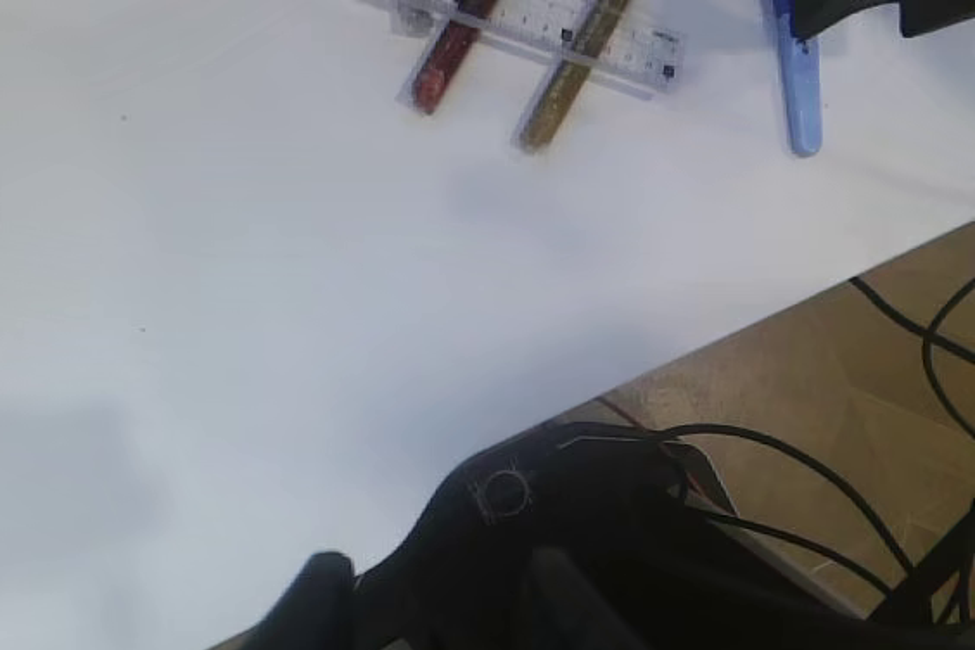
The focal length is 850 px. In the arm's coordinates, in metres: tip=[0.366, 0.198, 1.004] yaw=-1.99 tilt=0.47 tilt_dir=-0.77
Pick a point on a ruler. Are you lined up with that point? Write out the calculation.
Ruler: at (642, 52)
Going straight down, the gripper lands at: (331, 502)
Offset right in the image ≈ 0.137 m
Offset up in the image ≈ 0.204 m
Image right, in the arm's axes = (cos(yaw), sin(yaw)) = (cos(-1.99), sin(-1.99)) = (-0.407, -0.913)
Image up, in the arm's axes = (-sin(yaw), cos(yaw)) = (0.913, -0.407)
Move = offset right × image right + offset up × image up = 0.137 × (-0.407, -0.913) + 0.204 × (0.913, -0.407) = (0.130, -0.208) m
Goal = tip + move = (0.366, 0.198) + (0.130, -0.208) = (0.496, -0.010) m
Distance to move = √(0.130² + (-0.208)²) = 0.245 m
Lined up (within 0.02 m)? 0.245 ≥ 0.02, so no
